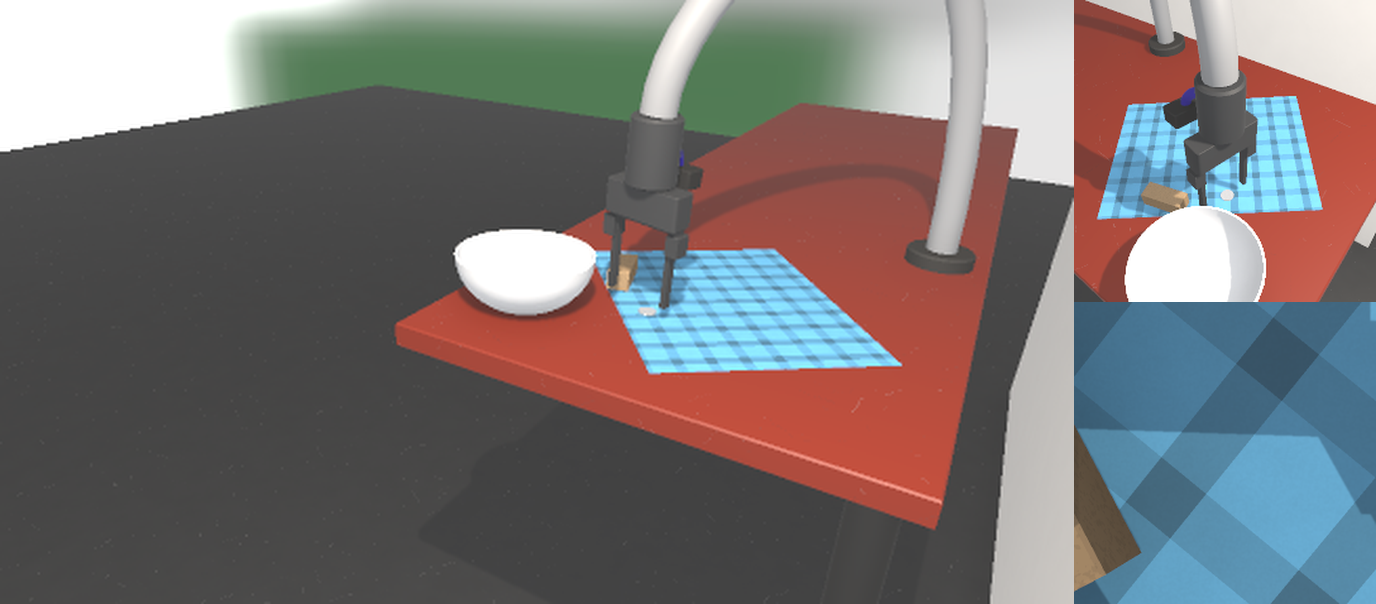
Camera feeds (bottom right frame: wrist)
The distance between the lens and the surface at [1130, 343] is 14.5 centimetres.
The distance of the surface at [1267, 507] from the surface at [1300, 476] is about 1.0 centimetres.
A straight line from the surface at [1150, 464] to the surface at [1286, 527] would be 3.2 centimetres long.
